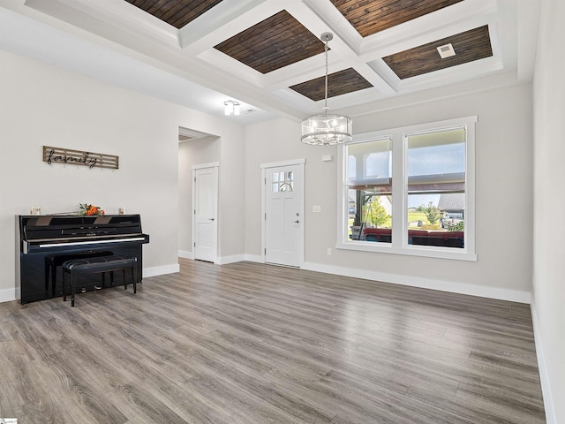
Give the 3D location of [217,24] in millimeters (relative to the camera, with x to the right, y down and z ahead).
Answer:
(-619, -1789, 2998)

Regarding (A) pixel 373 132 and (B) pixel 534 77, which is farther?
(A) pixel 373 132

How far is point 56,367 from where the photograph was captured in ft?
7.48

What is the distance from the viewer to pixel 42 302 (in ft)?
12.6

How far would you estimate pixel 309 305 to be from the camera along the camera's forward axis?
3.80 m

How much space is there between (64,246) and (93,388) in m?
2.54

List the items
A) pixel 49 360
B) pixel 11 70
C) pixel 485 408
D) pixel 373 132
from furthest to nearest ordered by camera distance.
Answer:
pixel 373 132 → pixel 11 70 → pixel 49 360 → pixel 485 408

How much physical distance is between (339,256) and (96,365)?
4027mm

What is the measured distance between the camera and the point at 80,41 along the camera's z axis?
3.57 meters

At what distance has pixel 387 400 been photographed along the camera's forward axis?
1931 millimetres

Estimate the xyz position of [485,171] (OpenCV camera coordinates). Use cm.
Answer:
(269, -53, 418)

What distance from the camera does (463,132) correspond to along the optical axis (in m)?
4.39

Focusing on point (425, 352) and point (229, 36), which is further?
point (229, 36)

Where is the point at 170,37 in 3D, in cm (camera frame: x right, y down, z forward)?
(-118, -184, 332)

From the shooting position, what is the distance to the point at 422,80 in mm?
4465

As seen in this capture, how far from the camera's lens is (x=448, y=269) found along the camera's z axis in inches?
176

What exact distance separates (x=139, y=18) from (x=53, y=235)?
9.04 ft

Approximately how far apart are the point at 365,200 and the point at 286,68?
96.9 inches

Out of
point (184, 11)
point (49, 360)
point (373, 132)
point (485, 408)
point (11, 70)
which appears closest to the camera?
point (485, 408)

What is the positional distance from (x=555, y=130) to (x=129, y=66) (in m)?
4.53

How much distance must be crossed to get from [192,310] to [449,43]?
417 cm

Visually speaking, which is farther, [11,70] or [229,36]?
[11,70]

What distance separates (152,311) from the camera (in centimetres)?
354
